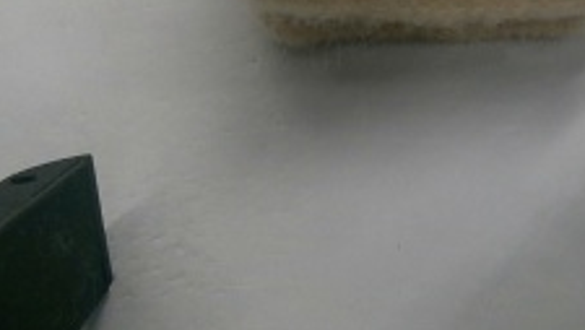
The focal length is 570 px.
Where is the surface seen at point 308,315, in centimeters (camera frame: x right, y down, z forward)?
(0.3, 2.6, 9.5)

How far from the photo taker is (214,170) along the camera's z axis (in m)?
0.108

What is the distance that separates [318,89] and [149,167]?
0.119 ft

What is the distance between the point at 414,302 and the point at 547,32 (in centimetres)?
6.5

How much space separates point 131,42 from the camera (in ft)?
0.402

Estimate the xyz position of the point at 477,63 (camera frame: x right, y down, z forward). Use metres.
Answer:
(0.039, -0.021, 0.117)

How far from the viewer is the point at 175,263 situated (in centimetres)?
10.0

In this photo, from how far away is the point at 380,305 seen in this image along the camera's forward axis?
0.095m

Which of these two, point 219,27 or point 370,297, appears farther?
point 219,27

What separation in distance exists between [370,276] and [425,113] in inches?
1.41

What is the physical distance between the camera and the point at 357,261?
0.324 ft

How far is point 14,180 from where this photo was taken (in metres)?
0.081

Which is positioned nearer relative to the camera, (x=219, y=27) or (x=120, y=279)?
(x=120, y=279)

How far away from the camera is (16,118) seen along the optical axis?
0.115 metres

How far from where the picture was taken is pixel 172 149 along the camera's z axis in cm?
11.1

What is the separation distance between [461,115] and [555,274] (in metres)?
0.035

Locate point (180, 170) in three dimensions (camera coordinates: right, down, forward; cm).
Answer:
(-2.1, 0.1, 10.9)

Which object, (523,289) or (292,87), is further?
(292,87)

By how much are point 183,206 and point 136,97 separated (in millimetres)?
26

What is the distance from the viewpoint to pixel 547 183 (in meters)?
0.104
